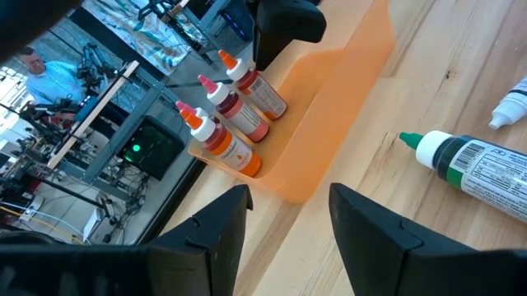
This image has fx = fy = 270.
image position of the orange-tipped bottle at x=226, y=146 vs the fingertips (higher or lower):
Higher
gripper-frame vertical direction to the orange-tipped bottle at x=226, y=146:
Down
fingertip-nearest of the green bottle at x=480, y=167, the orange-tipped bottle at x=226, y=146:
The green bottle
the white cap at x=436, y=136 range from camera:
187 mm
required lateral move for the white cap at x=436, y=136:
Right
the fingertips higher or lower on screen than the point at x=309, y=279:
Higher
